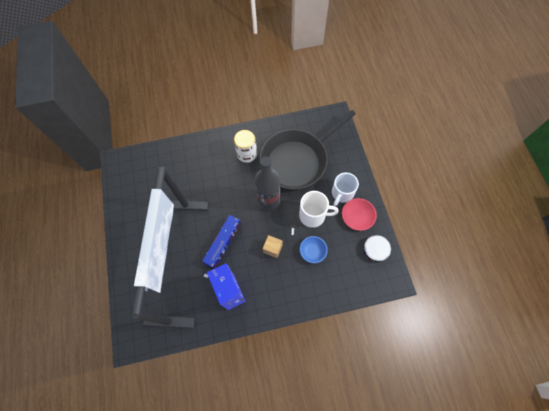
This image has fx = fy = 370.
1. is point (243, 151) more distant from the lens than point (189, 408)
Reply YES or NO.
NO.
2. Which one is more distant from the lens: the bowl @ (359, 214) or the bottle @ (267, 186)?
The bowl.
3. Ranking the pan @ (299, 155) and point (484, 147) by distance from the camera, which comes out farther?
Point (484, 147).
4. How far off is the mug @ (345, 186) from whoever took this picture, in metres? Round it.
1.3 m.
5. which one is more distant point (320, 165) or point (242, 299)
Point (320, 165).
